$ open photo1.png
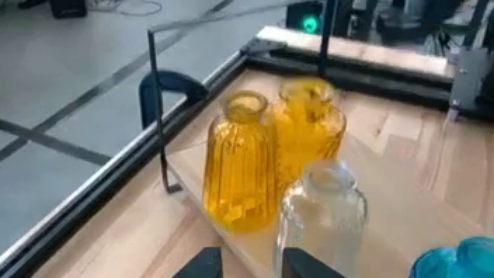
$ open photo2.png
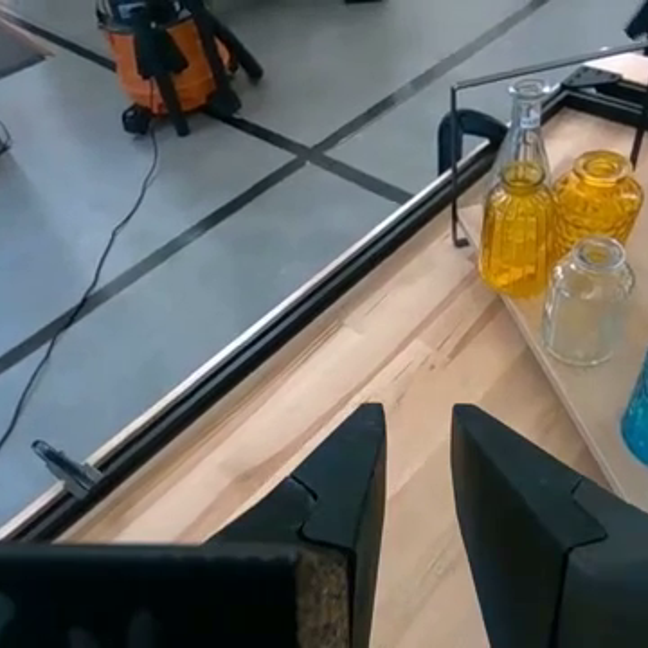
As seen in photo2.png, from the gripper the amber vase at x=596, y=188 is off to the right.
